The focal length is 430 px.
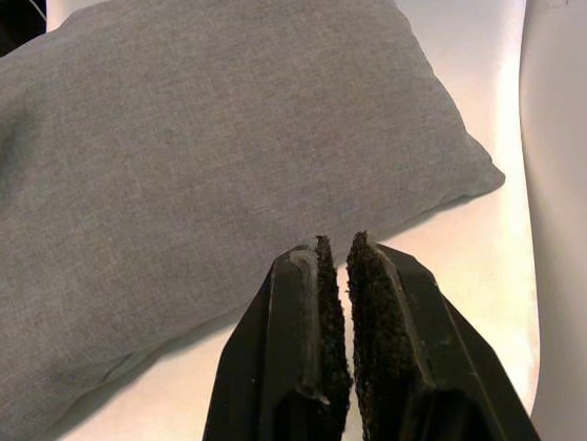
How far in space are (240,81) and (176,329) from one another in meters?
0.141

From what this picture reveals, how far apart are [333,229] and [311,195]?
0.089 feet

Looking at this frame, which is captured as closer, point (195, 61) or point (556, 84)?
point (195, 61)

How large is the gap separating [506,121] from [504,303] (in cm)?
14.8

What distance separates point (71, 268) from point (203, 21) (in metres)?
0.154

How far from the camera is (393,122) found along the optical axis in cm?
25.4

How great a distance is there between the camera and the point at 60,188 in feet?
0.708

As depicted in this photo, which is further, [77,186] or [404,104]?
[404,104]

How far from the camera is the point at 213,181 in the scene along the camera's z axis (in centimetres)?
22.4

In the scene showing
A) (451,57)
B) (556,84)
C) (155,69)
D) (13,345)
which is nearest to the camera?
(13,345)

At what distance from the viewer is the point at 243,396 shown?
0.209 ft

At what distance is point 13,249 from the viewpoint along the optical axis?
0.213m

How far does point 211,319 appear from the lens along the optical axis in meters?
0.258

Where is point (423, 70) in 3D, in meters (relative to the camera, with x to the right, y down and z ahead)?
(0.086, -0.098, 0.279)

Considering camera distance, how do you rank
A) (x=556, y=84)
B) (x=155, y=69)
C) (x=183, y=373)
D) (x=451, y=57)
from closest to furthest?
(x=155, y=69) → (x=183, y=373) → (x=556, y=84) → (x=451, y=57)

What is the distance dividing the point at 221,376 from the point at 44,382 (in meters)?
0.193

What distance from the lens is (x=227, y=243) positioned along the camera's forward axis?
0.738 ft

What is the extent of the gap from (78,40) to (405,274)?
25.3 cm

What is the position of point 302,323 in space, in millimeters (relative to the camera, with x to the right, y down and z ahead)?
(1, 17, 70)

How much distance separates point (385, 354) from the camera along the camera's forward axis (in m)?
0.070

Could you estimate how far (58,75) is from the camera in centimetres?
23.4

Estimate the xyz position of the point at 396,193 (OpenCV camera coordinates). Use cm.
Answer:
(6.4, -1.7, 26.7)

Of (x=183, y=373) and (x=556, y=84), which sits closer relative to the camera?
(x=183, y=373)
